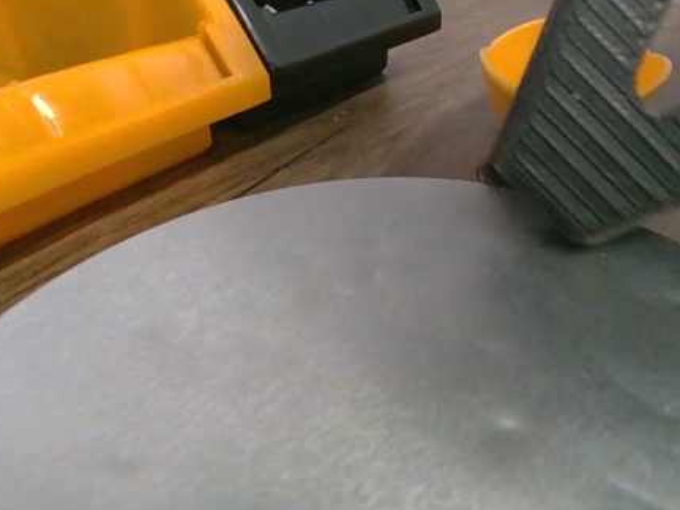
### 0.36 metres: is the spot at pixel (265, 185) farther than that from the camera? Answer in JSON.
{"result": false}

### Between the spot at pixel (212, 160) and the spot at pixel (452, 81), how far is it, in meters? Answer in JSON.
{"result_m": 0.134}

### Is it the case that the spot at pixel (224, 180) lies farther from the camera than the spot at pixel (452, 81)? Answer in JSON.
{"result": false}

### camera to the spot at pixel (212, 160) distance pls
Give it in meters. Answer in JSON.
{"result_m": 0.236}

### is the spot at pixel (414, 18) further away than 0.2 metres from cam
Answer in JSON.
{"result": true}

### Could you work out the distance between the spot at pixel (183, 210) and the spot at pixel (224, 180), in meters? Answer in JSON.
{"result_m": 0.023}

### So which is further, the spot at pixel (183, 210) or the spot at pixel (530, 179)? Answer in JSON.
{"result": "spot at pixel (183, 210)"}

